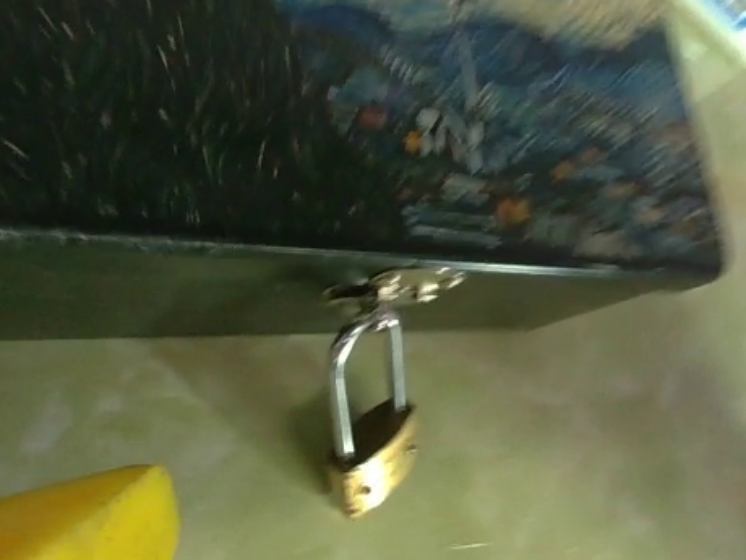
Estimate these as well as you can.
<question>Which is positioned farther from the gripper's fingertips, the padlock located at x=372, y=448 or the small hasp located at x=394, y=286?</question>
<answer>padlock</answer>
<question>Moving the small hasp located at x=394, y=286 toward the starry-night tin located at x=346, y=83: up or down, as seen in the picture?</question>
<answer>up</answer>
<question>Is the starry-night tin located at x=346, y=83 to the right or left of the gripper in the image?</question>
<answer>left</answer>
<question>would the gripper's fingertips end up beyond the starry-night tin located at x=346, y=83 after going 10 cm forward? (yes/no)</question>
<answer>Yes.</answer>
